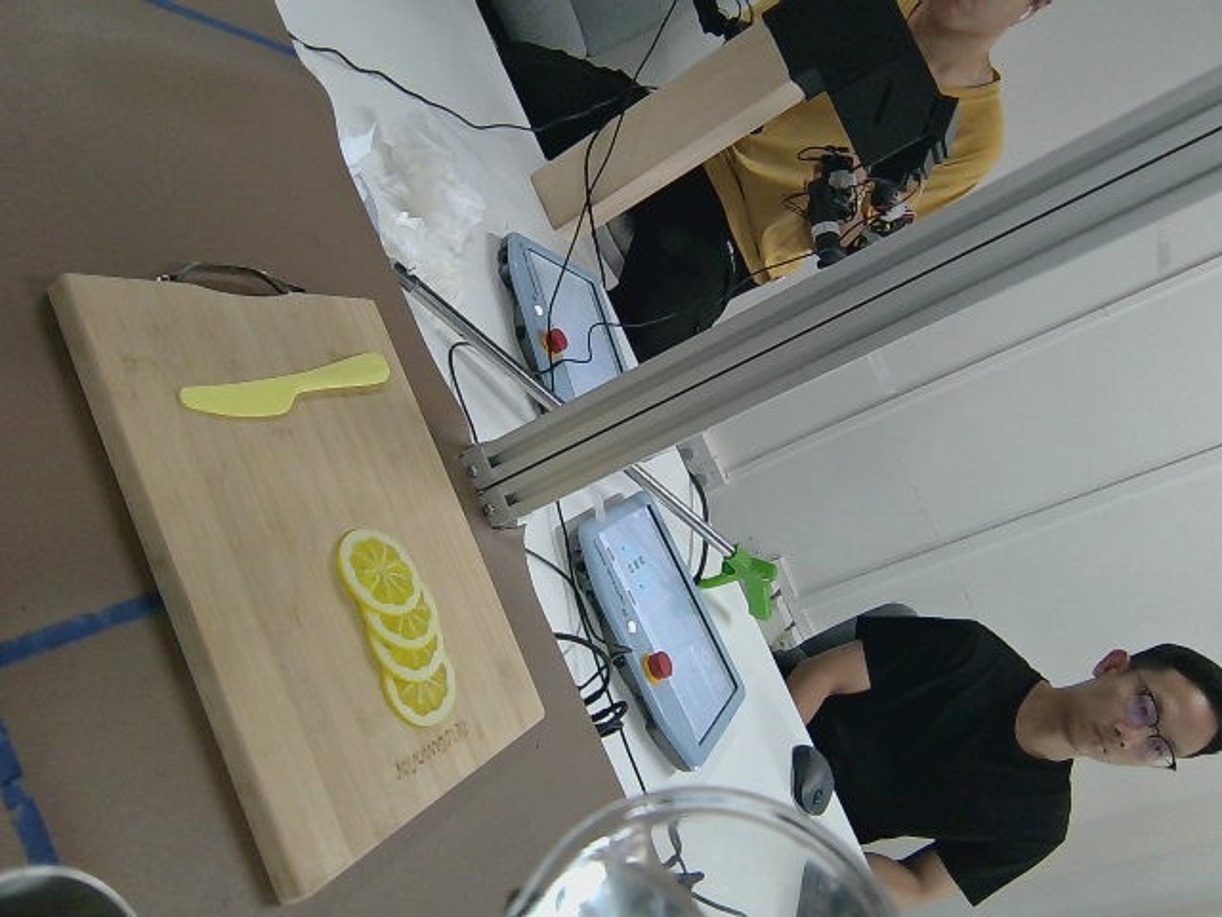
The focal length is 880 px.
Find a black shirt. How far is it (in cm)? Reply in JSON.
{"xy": [927, 759], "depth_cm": 160.1}
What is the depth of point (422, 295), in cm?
90.3
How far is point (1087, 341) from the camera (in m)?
2.202
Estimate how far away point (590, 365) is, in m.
1.157
